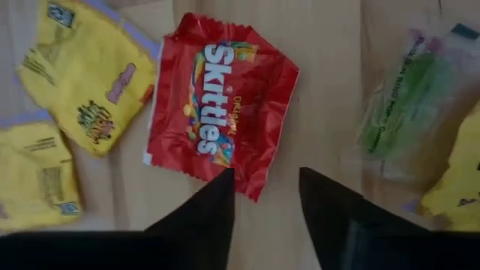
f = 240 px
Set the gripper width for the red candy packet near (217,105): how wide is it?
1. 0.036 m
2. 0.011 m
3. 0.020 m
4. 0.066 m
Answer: 4
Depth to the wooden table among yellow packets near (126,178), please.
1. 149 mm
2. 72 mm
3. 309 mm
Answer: 1
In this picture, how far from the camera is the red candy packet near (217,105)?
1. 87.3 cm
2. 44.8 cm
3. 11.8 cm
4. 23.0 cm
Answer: 3
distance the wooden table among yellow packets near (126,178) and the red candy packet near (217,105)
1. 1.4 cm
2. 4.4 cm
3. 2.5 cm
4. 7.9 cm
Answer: 4
